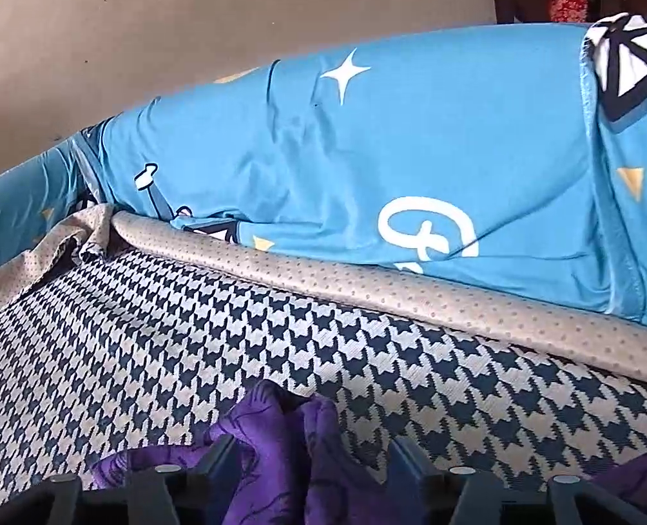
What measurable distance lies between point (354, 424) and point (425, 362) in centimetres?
5.4

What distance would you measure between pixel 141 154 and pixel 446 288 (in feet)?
1.456

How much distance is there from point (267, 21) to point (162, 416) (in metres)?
1.179

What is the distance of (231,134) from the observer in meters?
0.429

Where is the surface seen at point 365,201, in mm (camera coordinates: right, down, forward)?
(29, -44, 339)

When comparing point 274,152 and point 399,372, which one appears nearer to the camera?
point 399,372

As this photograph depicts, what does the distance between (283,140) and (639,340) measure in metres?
0.291

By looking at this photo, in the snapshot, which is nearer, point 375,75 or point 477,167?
point 477,167

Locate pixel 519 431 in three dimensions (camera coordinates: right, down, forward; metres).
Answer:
(0.089, 0.073, 0.194)

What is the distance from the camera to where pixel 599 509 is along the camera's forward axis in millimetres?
67

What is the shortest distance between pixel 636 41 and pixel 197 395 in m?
0.329

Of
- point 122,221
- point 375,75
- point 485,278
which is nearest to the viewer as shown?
point 485,278

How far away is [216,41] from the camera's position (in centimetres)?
114.0

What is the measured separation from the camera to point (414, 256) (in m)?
0.312

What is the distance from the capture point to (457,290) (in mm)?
283

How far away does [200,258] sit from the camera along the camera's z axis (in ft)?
1.448

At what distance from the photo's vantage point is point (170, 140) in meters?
0.519

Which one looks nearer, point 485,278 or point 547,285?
point 547,285

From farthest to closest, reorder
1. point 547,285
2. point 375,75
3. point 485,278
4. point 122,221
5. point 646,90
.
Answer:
point 122,221 > point 375,75 > point 485,278 > point 547,285 > point 646,90

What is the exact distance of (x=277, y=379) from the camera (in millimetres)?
278

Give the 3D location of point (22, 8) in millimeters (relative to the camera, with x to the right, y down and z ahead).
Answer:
(-711, -653, 880)

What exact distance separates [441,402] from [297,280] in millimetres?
169

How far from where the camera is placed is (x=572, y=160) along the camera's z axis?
226 millimetres
